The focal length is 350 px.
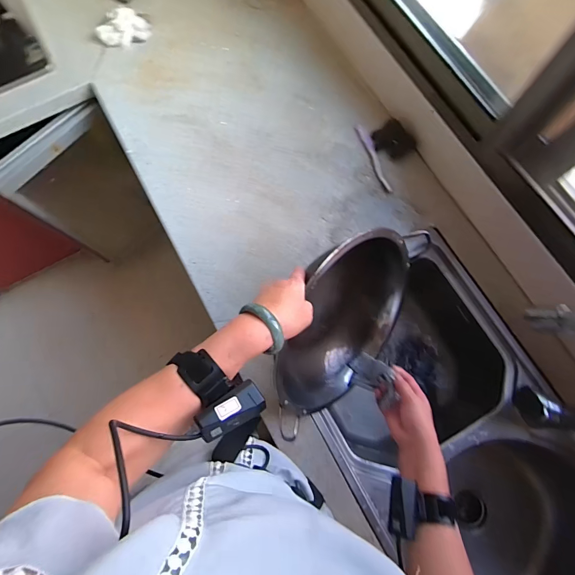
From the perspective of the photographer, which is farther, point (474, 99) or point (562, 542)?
point (562, 542)

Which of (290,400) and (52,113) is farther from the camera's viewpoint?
(52,113)

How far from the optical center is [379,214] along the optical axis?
0.761 metres

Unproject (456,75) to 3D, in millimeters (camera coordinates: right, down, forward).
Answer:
(309, -388, 634)

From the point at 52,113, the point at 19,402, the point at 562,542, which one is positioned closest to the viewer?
the point at 562,542

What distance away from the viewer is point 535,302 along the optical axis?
674 millimetres

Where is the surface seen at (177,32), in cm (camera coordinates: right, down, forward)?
(-27.9, -64.6, 87.8)

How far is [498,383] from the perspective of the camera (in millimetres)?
705

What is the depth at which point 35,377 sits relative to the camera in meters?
1.601

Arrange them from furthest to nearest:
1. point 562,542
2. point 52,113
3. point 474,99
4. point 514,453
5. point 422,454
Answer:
point 52,113 → point 514,453 → point 562,542 → point 474,99 → point 422,454

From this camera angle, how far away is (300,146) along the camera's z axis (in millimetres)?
824

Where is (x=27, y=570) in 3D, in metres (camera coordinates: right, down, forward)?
(-0.143, 0.156, 0.191)

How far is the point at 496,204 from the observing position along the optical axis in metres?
0.680

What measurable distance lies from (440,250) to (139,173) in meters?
0.694

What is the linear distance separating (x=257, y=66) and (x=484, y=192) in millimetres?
621

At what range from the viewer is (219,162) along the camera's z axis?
0.805m

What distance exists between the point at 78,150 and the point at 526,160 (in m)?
1.418

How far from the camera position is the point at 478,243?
30.00 inches

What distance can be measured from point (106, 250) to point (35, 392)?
29.46 inches

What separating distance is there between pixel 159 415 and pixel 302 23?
3.384 ft

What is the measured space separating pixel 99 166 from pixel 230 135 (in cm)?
79.7

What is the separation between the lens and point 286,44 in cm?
89.9
